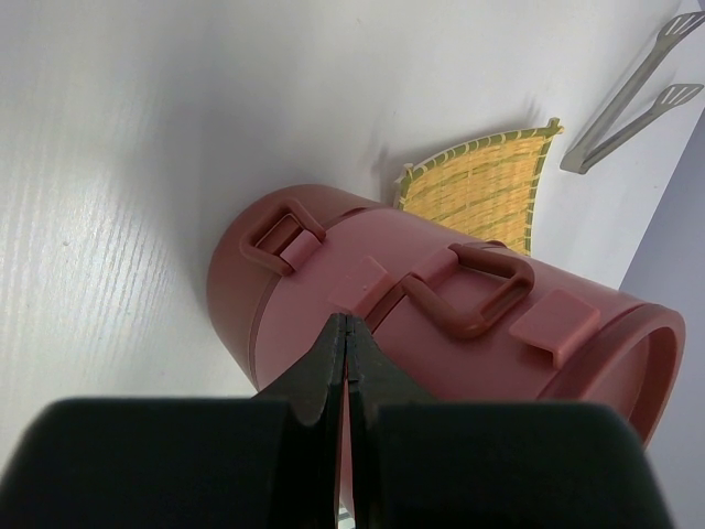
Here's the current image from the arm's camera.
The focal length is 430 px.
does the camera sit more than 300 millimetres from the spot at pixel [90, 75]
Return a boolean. False
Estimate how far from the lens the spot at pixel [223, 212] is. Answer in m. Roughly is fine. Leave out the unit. 0.28
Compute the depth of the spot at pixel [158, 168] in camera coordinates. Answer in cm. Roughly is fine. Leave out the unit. 25
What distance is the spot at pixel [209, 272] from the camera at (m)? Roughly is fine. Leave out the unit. 0.29
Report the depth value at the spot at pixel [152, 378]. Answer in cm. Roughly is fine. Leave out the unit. 29
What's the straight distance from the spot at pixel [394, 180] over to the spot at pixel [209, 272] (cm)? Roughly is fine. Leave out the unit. 17
